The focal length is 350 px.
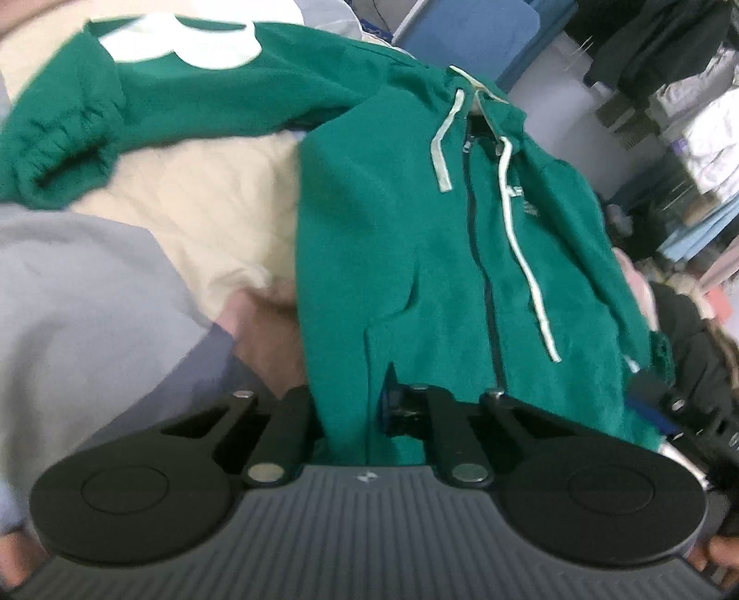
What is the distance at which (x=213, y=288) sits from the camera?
18.5cm

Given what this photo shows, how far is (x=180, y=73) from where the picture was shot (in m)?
0.227

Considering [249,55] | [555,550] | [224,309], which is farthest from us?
[249,55]

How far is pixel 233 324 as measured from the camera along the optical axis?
0.188 meters

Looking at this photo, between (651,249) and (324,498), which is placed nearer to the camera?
(324,498)

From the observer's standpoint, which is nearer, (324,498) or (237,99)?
(324,498)

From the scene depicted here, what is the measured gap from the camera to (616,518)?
0.040m

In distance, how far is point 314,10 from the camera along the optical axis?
416 mm

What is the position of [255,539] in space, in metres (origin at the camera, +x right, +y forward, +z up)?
(-0.018, 0.044, -0.039)

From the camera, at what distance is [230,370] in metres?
0.175

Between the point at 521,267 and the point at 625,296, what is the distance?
21.9 centimetres

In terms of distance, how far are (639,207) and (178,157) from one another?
263.0 cm

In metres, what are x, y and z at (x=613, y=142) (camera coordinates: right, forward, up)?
(1.713, 1.824, 1.082)

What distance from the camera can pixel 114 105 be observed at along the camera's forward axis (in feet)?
0.530

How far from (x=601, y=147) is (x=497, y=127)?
212.2 centimetres

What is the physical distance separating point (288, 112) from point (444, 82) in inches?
14.28

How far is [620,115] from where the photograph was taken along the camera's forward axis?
145.5 centimetres

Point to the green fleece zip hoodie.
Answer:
(462, 259)
